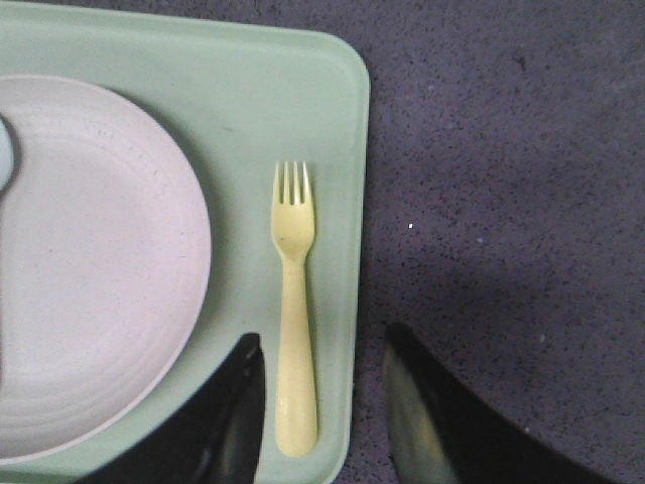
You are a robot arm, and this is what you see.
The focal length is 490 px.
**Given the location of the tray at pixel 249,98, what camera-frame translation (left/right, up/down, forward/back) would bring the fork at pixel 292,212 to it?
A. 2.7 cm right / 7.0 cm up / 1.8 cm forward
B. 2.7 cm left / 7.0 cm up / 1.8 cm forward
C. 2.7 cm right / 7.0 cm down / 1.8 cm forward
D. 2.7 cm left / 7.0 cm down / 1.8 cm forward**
B. 2.7 cm left / 7.0 cm up / 1.8 cm forward

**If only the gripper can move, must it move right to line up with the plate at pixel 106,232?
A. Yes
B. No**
B. No

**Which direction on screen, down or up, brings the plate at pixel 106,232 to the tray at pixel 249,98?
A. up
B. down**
A. up

